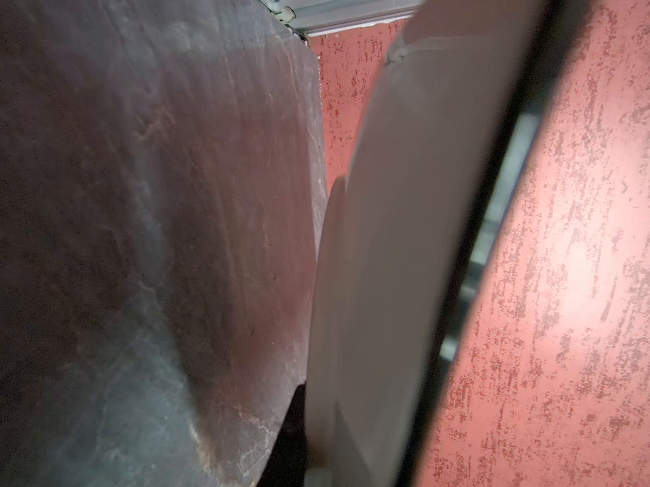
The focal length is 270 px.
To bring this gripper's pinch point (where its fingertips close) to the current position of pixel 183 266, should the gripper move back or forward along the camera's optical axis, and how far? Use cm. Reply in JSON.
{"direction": "forward", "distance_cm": 3.7}

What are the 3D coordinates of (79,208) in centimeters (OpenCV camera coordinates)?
(-7.9, -1.1, 8.9)

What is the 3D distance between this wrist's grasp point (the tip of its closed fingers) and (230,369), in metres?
0.097

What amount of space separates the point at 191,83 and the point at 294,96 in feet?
0.502

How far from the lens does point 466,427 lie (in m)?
0.503

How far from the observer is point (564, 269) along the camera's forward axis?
0.374 metres

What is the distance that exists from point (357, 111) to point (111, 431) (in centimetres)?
38.3

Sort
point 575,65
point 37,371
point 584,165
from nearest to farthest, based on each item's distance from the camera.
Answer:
1. point 37,371
2. point 575,65
3. point 584,165

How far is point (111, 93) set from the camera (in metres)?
0.098

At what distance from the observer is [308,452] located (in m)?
0.066

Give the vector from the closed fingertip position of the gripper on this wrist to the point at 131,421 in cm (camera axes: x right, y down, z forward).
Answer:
(-7.5, 1.4, 1.3)

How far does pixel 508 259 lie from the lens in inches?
15.30

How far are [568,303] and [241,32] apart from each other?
49.7cm

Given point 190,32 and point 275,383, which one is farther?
point 275,383

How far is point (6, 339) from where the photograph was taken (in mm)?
73

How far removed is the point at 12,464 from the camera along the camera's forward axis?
0.244 ft

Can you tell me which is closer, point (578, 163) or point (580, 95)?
point (580, 95)

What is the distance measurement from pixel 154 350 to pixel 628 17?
49.9 cm

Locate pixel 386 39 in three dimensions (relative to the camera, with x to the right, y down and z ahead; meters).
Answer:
(0.078, -0.239, 0.342)

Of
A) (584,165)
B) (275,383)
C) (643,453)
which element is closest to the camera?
(275,383)

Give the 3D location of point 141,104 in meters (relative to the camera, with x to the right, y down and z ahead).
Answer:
(-0.073, -0.052, 0.110)

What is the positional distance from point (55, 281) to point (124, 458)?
0.069m

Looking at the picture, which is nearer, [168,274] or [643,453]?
[168,274]

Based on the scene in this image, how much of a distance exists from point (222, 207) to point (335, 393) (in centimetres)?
12.4

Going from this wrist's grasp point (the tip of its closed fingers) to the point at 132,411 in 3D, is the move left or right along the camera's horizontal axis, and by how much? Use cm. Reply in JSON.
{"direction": "left", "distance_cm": 7.5}

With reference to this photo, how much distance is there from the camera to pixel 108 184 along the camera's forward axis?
98 mm

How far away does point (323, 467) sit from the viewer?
6.2 cm
